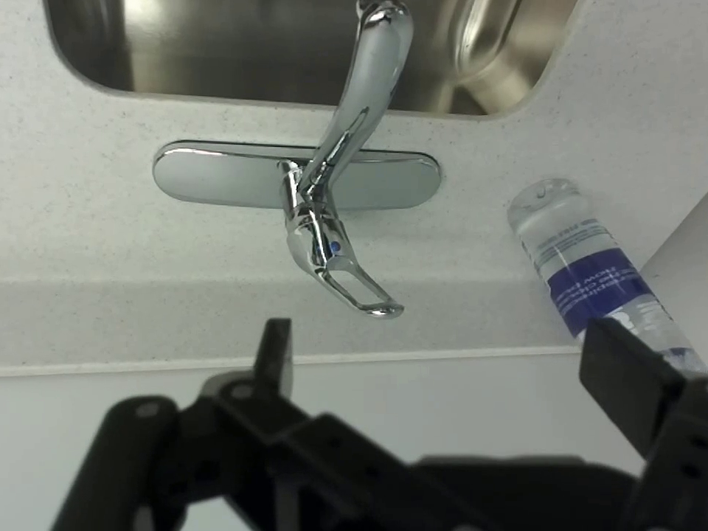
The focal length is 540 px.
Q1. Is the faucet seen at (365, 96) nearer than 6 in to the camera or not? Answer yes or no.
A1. No.

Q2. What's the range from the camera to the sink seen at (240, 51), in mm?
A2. 530

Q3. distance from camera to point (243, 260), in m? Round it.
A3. 0.55

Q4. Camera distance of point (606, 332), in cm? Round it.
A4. 15

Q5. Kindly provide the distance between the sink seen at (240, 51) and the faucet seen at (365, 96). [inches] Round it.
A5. 12

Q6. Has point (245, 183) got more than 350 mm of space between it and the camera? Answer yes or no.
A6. Yes.

